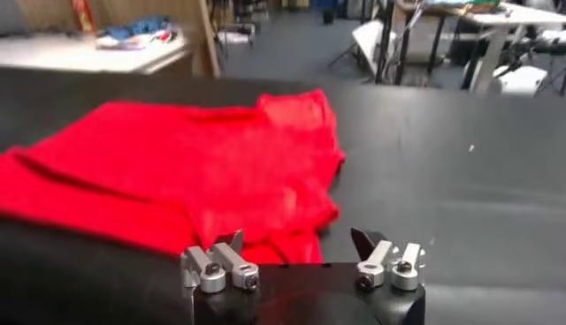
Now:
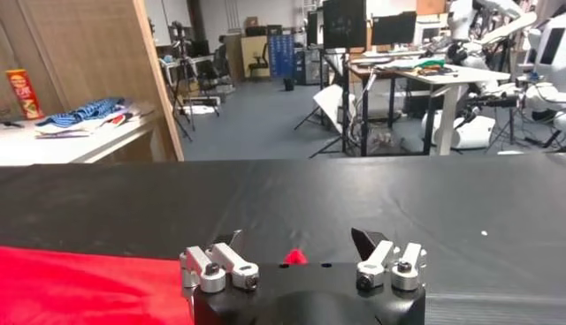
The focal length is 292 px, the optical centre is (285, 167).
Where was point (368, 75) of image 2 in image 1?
[413, 11]
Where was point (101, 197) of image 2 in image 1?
[163, 97]
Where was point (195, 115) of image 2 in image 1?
[228, 42]
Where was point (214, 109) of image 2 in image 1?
[248, 38]
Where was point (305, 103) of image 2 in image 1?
[342, 38]
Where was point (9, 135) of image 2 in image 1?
[72, 44]
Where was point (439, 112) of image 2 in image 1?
[483, 58]
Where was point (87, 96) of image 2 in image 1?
[133, 13]
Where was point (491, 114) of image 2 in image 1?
[545, 66]
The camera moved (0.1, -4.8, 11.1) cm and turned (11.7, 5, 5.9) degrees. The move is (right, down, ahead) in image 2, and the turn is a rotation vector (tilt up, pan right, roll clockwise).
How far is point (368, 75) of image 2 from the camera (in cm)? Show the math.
In image 1: (413, 11)
Lens distortion: small
With the camera's turn undone = (413, 11) rotated by (-11.7, -5, -5.9) degrees = (363, 75)
Shift in x = 363 - 368 = -5 px, too small to triangulate
Depth by eye ~ 200.8 cm
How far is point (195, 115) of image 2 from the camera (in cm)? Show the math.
In image 1: (228, 42)
Lens distortion: small
With the camera's turn undone = (228, 42) rotated by (-11.7, -5, -5.9) degrees = (196, 113)
Shift in y = 113 - 115 = -2 px, too small to triangulate
Depth by eye ~ 445.3 cm
